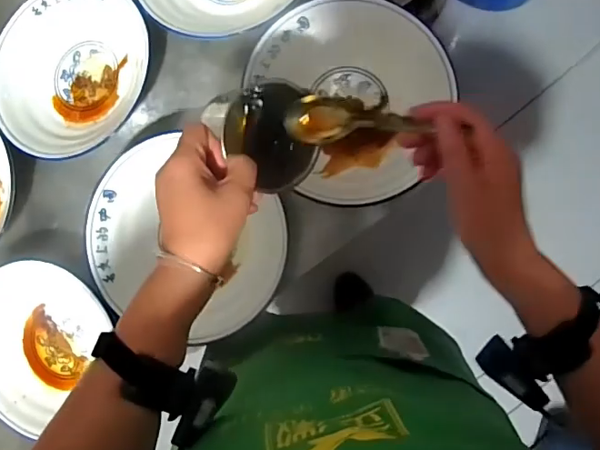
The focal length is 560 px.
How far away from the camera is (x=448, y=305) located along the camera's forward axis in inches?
54.88

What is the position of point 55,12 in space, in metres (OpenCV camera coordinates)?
(-0.346, -0.297, 0.698)

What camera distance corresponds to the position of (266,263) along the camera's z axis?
640 millimetres

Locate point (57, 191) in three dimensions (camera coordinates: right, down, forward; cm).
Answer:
(-35.4, -4.5, 76.4)

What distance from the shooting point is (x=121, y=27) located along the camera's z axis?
2.382ft

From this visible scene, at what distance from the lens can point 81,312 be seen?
76.0 centimetres

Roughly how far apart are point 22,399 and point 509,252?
26.24 inches

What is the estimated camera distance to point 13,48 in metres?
0.689

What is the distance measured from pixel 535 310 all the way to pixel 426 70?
0.432 metres

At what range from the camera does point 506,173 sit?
391 mm

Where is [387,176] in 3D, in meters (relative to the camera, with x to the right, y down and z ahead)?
(0.104, -0.057, 0.657)

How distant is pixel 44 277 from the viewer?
79.9 cm

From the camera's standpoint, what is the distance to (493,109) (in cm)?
144.0

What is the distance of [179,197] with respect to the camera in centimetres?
42.4
